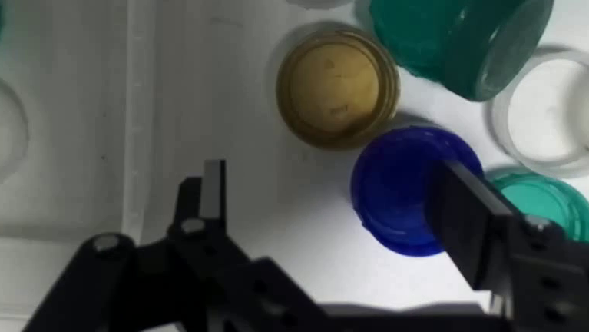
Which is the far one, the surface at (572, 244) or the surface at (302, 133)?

The surface at (302, 133).

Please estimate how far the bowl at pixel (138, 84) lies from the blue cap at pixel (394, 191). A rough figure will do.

About 4 in.

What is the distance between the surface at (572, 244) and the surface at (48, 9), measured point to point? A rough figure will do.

About 7 in.

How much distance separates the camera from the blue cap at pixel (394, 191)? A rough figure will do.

About 8 in.

